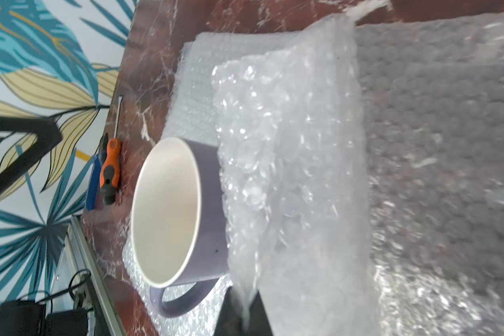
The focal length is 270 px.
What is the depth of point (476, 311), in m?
0.12
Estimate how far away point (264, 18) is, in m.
0.27
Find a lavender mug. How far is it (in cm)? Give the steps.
Pixel: (177, 205)
Edges: (175, 138), (181, 314)
Size in the image = sqrt((181 - 175)^2 + (314 - 138)^2) = 176 px
Real size: about 12.9 cm
Distance from the camera = focal length * real size / size in the image = 270 * 12.9 / 176 = 19.8 cm
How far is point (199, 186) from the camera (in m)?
0.14
